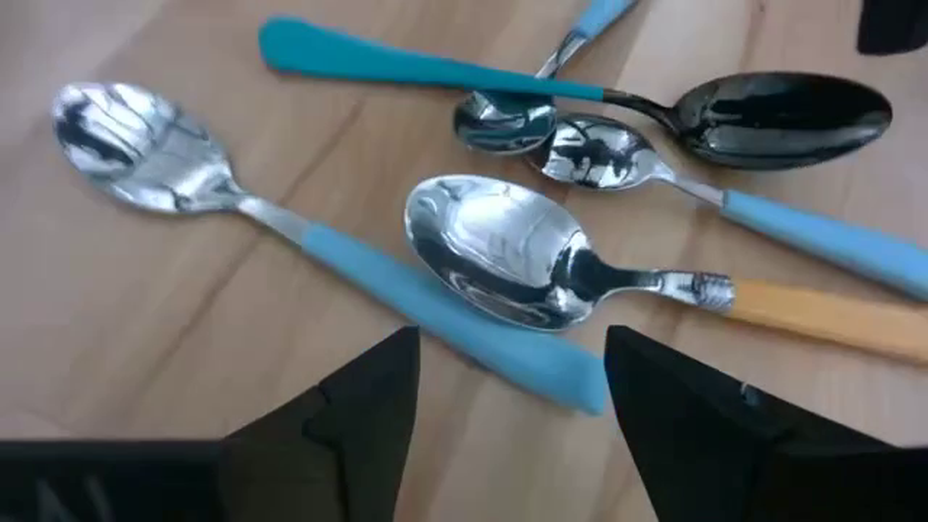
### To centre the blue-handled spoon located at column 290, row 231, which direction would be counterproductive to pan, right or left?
Right.

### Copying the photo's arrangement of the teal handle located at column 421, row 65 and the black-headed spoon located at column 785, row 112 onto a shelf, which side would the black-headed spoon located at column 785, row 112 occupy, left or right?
Right.

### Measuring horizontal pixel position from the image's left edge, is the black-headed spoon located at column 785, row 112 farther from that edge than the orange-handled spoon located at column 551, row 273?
Yes.

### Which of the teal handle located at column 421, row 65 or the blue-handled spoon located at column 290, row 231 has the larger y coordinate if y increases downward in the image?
The blue-handled spoon.

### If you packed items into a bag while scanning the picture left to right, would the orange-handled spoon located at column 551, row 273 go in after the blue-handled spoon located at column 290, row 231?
Yes.

